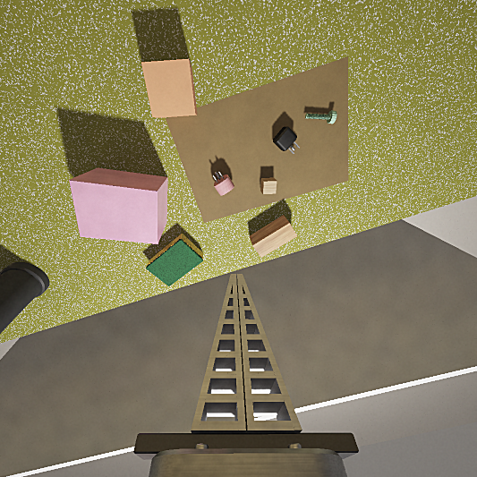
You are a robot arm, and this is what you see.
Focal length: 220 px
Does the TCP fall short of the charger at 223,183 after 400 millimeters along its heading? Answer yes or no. no
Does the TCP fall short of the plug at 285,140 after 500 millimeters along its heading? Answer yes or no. no
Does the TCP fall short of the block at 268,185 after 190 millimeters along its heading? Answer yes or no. yes
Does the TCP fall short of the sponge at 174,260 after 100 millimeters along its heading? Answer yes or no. yes
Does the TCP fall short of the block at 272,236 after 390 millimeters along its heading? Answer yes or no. no
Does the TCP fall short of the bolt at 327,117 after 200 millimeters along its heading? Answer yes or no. yes
